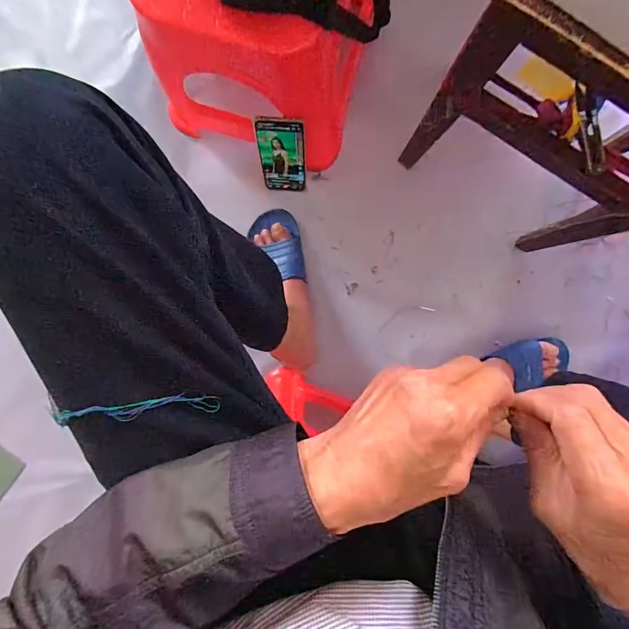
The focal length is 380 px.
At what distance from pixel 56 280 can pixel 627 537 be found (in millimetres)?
369

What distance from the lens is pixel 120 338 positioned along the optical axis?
0.27 m

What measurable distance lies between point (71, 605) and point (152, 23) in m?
0.58

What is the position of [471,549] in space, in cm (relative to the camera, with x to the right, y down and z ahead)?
(11.8, 17.6, 28.6)

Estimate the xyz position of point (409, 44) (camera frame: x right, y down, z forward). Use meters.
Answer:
(0.167, -0.476, 0.674)

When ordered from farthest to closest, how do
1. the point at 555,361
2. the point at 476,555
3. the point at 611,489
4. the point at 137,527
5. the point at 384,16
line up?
the point at 555,361
the point at 384,16
the point at 476,555
the point at 137,527
the point at 611,489

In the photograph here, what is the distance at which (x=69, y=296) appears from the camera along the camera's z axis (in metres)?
0.25

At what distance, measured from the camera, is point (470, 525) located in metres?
0.30

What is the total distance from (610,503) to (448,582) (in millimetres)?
118

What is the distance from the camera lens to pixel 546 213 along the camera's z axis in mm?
694

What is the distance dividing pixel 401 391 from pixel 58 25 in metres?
0.90

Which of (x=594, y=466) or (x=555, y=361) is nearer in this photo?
(x=594, y=466)

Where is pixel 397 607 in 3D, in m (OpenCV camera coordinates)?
(0.060, 0.214, 0.278)

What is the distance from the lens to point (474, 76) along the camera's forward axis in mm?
432

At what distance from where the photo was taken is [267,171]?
2.153 ft

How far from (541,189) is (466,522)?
0.61m

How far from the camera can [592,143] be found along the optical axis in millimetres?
417

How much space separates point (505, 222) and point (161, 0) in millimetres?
611

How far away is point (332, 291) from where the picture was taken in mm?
718

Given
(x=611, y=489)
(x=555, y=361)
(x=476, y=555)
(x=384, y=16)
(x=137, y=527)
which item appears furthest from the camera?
(x=555, y=361)

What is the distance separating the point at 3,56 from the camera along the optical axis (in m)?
0.68

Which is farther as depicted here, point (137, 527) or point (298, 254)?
point (298, 254)

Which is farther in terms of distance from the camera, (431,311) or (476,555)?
(431,311)
